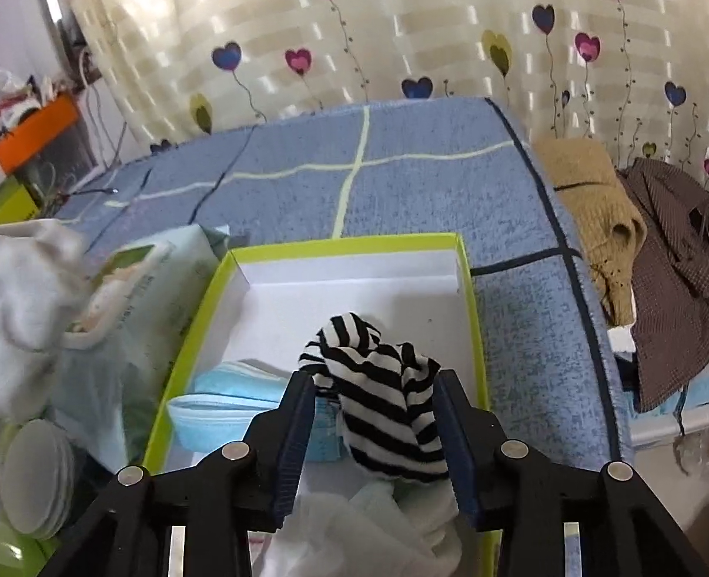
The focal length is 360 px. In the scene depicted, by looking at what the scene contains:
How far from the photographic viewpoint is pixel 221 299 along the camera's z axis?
221mm

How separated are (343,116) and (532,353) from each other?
39.9 centimetres

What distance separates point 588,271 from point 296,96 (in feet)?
1.607

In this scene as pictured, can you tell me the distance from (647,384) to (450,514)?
48.7 centimetres

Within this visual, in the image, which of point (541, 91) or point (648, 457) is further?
point (648, 457)

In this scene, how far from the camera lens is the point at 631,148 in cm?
50.3

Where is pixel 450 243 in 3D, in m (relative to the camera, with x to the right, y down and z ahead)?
(0.057, -0.027, 0.208)

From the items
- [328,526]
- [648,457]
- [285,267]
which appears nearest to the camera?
[328,526]

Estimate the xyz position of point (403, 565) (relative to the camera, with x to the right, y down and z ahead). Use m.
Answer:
(0.013, 0.082, 0.084)

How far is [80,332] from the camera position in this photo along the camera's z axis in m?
0.154

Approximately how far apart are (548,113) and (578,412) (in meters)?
0.504

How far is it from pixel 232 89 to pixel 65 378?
1.572 feet

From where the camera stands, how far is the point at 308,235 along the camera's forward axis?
0.282m

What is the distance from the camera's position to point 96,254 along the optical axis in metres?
0.352

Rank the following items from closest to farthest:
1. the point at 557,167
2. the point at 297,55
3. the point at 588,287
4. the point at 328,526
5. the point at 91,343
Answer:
1. the point at 328,526
2. the point at 91,343
3. the point at 588,287
4. the point at 557,167
5. the point at 297,55

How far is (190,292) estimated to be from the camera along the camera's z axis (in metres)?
0.209

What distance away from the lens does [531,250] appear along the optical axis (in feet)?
0.696

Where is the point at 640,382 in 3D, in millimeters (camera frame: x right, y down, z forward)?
(409, 137, 387)

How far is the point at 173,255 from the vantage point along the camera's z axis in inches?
8.05

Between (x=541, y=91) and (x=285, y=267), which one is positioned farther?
(x=541, y=91)

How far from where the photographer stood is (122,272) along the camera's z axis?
19.1 cm

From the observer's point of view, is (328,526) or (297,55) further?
(297,55)

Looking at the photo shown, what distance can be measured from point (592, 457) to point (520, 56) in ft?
1.684
